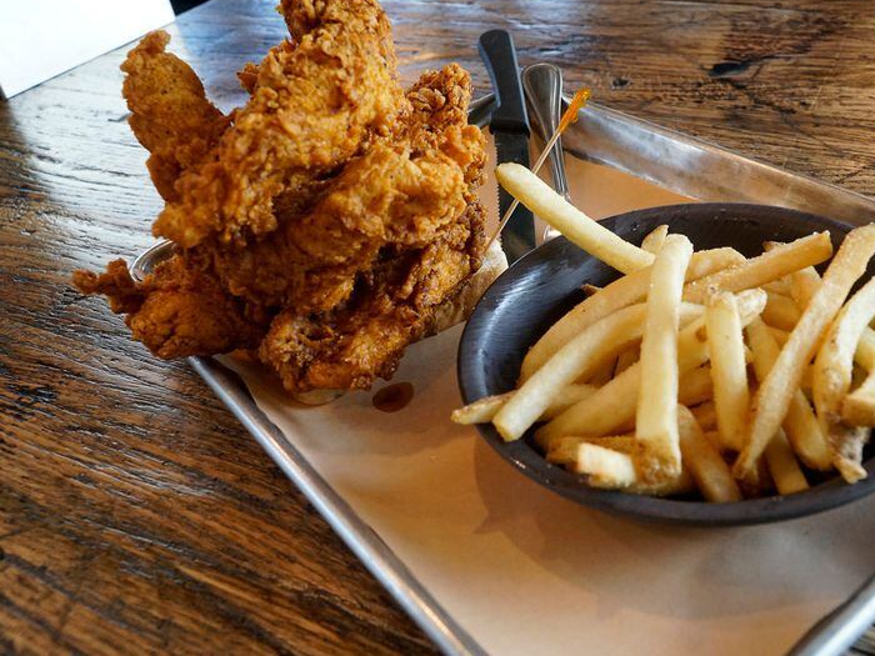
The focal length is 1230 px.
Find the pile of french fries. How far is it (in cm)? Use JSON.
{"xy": [715, 359], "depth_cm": 36.8}
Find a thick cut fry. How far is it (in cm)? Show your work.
Position in the image: (805, 341)
Edges: (735, 474), (870, 224)
Size in pixels = √((870 − 735)² + (474 − 224)²) = 284 px
Real size ≈ 8.6 cm
Depth = focal length × real size ÷ size in pixels = 1230 × 8.6 ÷ 284 = 37.2 cm
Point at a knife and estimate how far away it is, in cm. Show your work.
Position in the image: (509, 133)
Edges: (499, 30), (521, 255)
Size in pixels = √((521 − 499)² + (255 − 30)²) = 226 px
Real size ≈ 10.4 cm
Depth = focal length × real size ÷ size in pixels = 1230 × 10.4 ÷ 226 = 56.6 cm
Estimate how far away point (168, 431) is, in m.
0.461
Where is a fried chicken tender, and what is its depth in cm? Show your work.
Position in the image: (369, 204)
Edges: (249, 299), (466, 124)
Size in pixels = √((466 − 249)² + (299 − 124)²) = 279 px
Real size ≈ 9.5 cm
Depth = focal length × real size ÷ size in pixels = 1230 × 9.5 ÷ 279 = 41.9 cm
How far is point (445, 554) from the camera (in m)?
0.393
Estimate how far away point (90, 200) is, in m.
0.649
